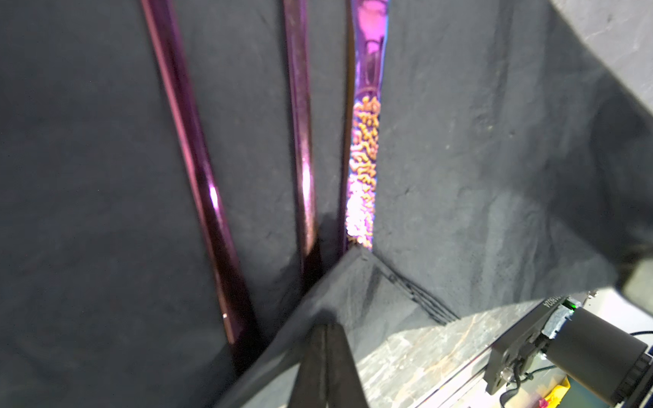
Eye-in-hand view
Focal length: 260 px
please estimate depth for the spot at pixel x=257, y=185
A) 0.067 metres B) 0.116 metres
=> A
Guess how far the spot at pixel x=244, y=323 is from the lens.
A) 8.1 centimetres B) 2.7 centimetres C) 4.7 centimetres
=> A
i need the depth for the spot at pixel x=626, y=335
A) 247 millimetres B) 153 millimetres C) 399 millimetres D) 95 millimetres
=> A
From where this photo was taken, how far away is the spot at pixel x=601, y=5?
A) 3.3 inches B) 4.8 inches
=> B
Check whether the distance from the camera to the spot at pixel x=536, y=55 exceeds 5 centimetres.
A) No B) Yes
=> B
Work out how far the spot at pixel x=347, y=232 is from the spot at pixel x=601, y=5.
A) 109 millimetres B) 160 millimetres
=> B
